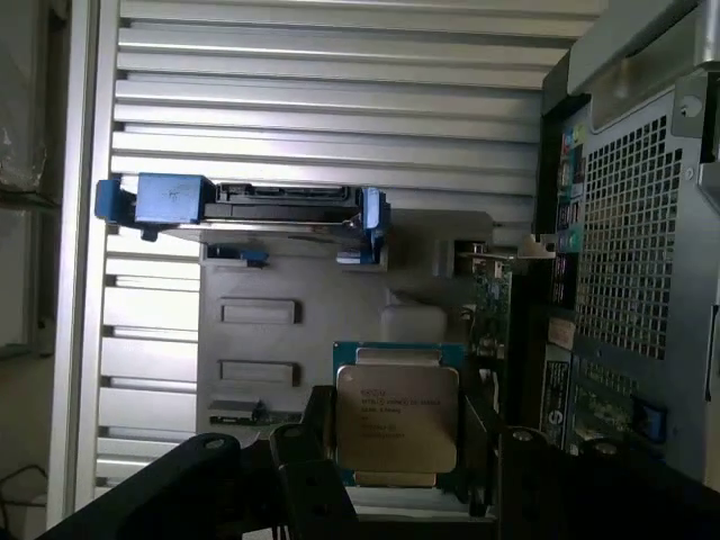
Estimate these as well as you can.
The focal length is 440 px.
As far as I can tell, the cpu seen at 396,411 is 14 centimeters from the camera.
Along the camera's viewing axis, point 369,146 is 34 centimeters out.
From where the picture was taken, point 36,91 is about 107 centimeters away.
